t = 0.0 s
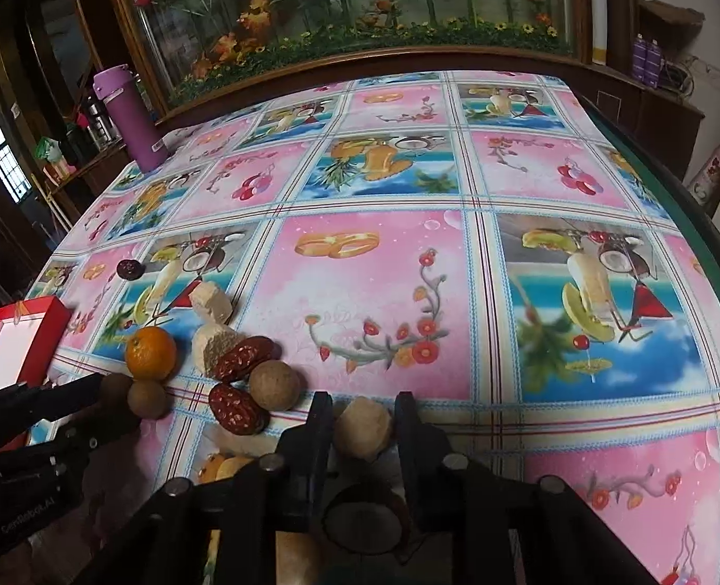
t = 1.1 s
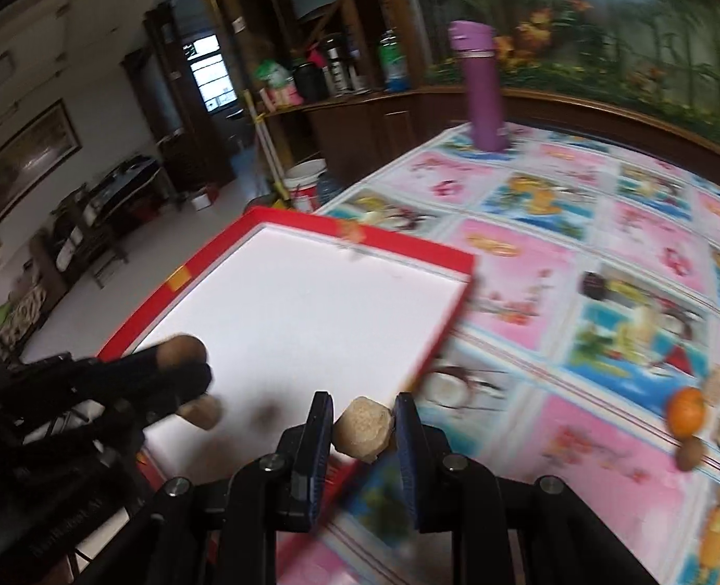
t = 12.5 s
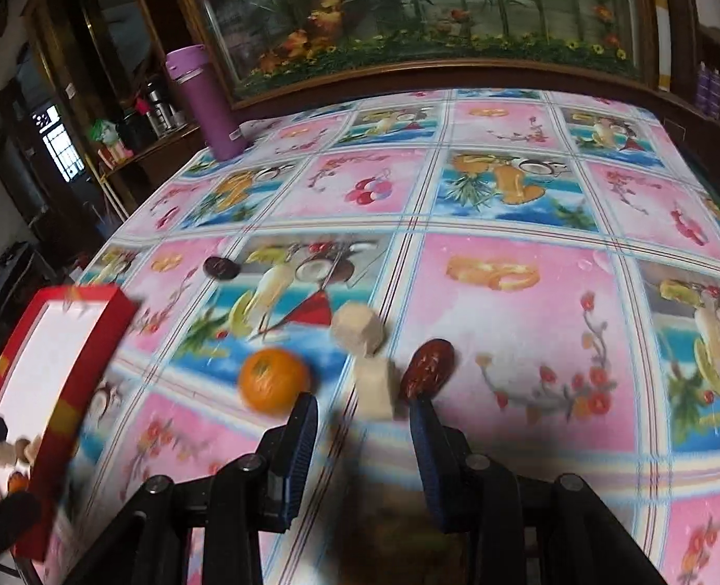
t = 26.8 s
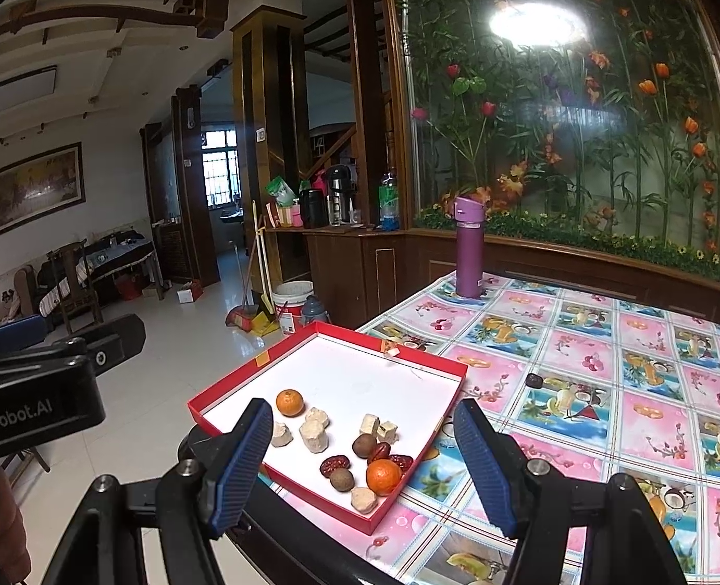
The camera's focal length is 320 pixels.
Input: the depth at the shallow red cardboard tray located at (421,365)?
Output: about 44.0 cm
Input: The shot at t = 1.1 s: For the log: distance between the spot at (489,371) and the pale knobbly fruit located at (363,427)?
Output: about 11.2 cm
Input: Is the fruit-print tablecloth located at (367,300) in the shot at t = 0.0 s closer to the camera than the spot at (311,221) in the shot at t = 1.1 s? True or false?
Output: true
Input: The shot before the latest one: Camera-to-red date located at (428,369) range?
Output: about 12.7 cm
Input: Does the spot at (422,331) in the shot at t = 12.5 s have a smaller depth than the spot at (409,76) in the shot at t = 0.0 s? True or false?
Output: true
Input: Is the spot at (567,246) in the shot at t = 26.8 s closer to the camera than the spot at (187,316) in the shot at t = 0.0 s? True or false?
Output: false
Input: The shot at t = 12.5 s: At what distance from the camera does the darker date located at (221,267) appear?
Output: about 21.9 cm
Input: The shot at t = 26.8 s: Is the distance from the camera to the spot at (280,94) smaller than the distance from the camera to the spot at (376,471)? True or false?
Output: false
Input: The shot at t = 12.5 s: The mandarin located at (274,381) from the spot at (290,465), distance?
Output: about 5.8 cm
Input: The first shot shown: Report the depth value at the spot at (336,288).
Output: about 17.5 cm
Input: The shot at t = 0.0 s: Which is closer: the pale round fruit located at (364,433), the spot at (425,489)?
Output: the spot at (425,489)
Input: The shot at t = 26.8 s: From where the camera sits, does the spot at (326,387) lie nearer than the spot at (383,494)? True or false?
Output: false
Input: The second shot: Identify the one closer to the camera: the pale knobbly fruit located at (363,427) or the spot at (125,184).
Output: the pale knobbly fruit located at (363,427)
